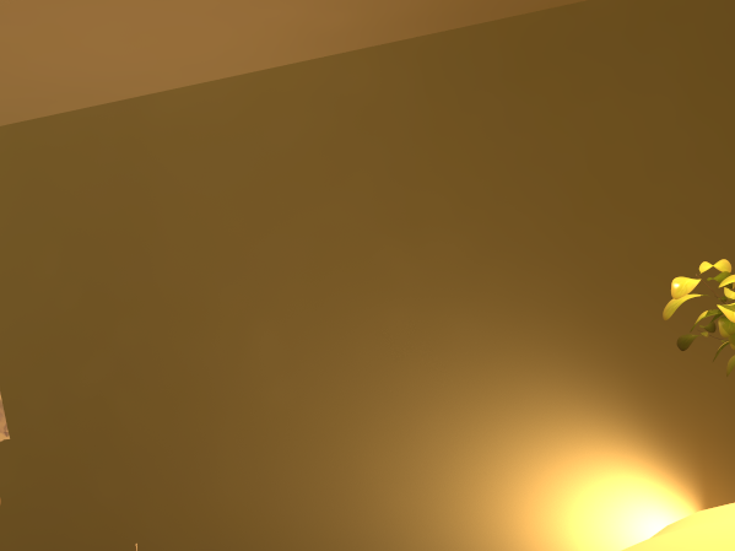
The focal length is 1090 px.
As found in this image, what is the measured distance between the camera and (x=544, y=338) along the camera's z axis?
15.4 ft

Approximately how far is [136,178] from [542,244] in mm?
2106

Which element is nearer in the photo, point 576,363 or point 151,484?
point 576,363

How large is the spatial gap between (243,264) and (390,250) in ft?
2.48

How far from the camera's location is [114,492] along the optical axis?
5405mm

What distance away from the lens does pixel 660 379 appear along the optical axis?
450 centimetres

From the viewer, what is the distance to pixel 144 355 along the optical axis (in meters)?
5.41

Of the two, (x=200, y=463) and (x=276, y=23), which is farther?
(x=200, y=463)

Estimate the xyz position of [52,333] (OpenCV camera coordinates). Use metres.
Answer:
(-1.62, 0.30, 5.62)

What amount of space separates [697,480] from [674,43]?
1833 mm

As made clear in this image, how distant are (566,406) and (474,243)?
825mm

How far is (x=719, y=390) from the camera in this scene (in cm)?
442

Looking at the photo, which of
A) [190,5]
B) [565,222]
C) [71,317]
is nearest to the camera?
[190,5]

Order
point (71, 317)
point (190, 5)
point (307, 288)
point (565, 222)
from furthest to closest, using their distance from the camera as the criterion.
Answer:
1. point (71, 317)
2. point (307, 288)
3. point (565, 222)
4. point (190, 5)

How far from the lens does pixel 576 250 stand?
468 centimetres

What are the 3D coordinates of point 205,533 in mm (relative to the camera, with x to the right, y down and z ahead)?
(-774, 1233, 5206)

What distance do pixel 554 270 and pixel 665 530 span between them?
3.40 metres

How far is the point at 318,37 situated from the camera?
4.92m

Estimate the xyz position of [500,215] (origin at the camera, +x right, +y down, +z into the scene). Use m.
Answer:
(0.59, -0.27, 4.81)

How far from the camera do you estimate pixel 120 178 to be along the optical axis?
555 cm

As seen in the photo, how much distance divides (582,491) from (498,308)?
86 centimetres

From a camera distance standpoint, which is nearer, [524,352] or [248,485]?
[524,352]

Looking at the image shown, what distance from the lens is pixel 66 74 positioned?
5117 millimetres
